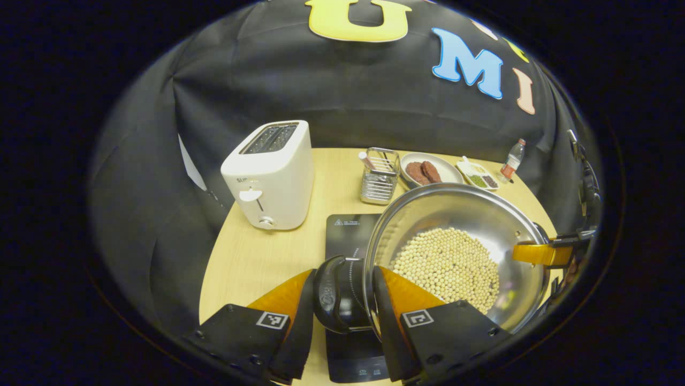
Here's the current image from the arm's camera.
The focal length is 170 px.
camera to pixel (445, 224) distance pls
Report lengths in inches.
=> 9 in
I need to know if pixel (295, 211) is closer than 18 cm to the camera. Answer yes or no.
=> No
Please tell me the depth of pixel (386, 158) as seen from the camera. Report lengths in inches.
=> 22 in
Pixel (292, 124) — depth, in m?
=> 0.38 m
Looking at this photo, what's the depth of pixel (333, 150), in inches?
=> 24 in
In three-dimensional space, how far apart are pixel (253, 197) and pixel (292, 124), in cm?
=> 24 cm
